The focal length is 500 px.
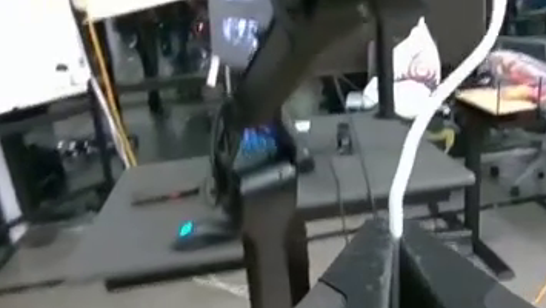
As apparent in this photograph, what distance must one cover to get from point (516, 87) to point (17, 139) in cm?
278.9

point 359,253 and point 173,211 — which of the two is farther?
point 173,211

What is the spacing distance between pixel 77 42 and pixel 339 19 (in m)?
2.999

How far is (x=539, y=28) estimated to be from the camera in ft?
11.844

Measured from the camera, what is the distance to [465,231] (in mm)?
2560

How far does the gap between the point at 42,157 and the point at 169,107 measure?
0.837 m

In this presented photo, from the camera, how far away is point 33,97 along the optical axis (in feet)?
9.444

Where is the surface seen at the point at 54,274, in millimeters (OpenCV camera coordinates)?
(-1184, 665, 2929)

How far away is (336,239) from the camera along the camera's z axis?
2.824m

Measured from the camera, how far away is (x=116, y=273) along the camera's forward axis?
93.3 centimetres

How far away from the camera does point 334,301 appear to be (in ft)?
0.222

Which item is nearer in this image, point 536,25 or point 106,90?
point 106,90

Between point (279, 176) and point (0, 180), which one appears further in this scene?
point (0, 180)

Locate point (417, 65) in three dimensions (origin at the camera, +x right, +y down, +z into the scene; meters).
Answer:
(0.953, -0.582, 3.162)

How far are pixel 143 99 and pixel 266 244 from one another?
3125 mm

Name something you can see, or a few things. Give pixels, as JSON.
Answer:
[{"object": "cord", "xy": [436, 102]}]

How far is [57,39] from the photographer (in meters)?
2.949

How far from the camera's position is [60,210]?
10.934 feet
